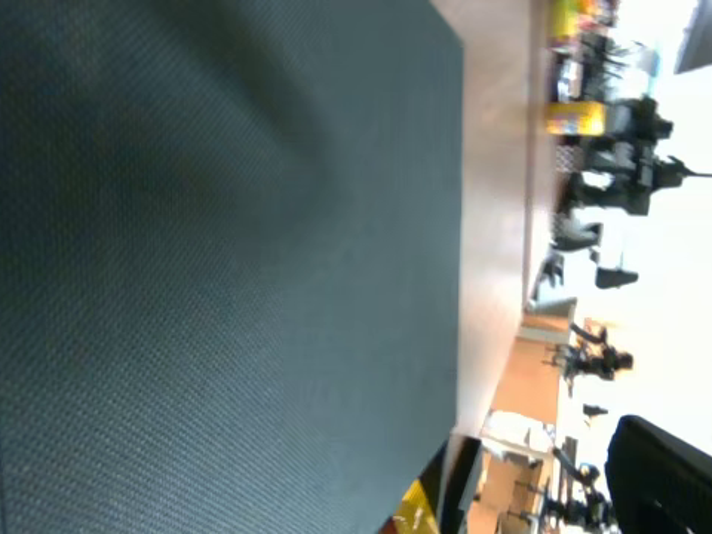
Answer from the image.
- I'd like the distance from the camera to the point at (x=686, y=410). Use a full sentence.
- The camera sees the point at (x=686, y=410) at a depth of 2.16 meters.
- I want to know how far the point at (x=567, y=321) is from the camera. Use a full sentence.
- The distance between the lens and the point at (x=567, y=321) is 2.31 meters.
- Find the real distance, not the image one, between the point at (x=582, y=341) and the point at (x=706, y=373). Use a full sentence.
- The direct distance between the point at (x=582, y=341) and the point at (x=706, y=373) works out to 0.56 meters.
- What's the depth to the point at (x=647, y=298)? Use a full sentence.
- The distance from the camera to the point at (x=647, y=298) is 2.12 meters.
